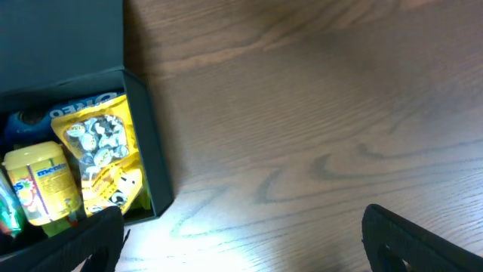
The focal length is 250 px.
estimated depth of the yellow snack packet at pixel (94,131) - 0.303 meters.
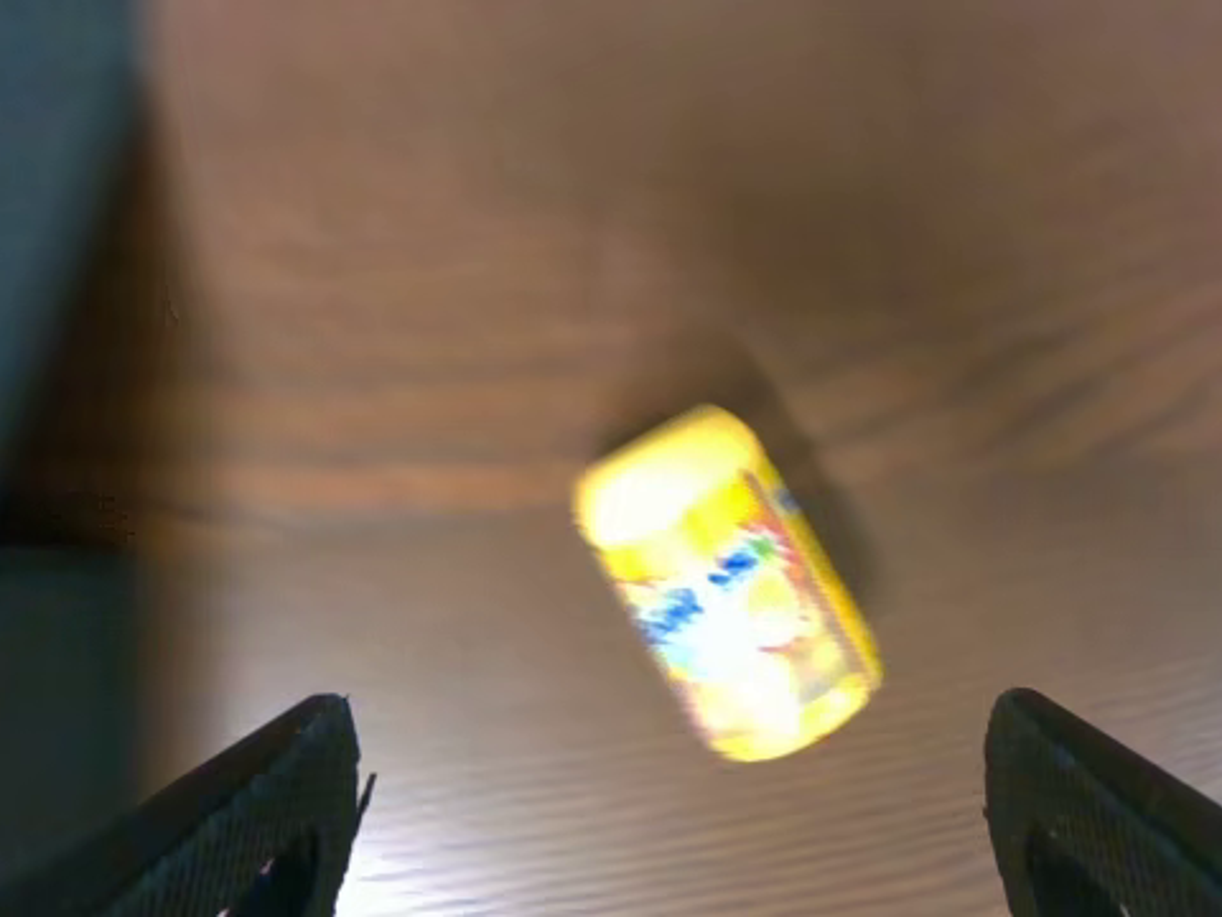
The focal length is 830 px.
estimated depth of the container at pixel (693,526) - 0.225 meters.
